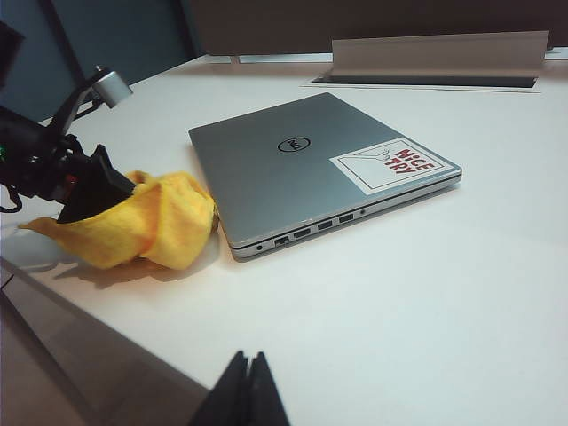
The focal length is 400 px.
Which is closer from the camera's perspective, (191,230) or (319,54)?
(191,230)

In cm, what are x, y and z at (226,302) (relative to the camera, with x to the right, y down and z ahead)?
(-4.8, 7.0, 31.1)

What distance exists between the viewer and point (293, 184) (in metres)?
0.41

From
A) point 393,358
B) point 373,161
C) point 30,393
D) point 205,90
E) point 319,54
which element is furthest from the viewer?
point 30,393

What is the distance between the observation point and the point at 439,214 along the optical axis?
35.8cm

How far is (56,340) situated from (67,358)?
110 mm

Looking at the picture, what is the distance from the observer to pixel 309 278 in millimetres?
318

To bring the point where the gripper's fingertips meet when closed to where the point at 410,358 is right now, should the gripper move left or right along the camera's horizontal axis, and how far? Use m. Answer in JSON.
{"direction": "right", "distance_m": 0.082}

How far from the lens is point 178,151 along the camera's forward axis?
594 mm

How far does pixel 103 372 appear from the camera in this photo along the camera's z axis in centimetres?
120.6

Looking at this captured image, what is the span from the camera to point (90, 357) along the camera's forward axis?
126.4 centimetres

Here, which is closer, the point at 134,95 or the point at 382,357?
the point at 382,357

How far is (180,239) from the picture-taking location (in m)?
0.33

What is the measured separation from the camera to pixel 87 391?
3.792 feet

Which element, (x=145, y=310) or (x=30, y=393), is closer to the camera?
(x=145, y=310)

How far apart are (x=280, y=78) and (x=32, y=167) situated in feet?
1.96

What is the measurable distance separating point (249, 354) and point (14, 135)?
252 millimetres

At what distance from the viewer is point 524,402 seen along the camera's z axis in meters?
0.21

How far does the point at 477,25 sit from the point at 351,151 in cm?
40.2

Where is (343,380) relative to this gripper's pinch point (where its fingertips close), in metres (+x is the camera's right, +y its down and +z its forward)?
(0.041, 0.063, 0.144)

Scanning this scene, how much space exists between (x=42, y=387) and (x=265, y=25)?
1193 millimetres

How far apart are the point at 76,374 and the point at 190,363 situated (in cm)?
117.0

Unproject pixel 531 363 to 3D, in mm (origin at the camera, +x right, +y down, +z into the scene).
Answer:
(137, 86, 228)

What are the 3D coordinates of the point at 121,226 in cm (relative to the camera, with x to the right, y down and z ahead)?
(-13.4, 1.2, 32.4)

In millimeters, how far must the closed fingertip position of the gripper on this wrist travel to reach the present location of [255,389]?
11

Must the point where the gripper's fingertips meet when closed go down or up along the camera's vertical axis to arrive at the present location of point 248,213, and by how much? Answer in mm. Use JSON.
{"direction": "up", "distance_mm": 36}

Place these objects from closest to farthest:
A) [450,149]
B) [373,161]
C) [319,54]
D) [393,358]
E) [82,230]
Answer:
[393,358] → [82,230] → [373,161] → [450,149] → [319,54]
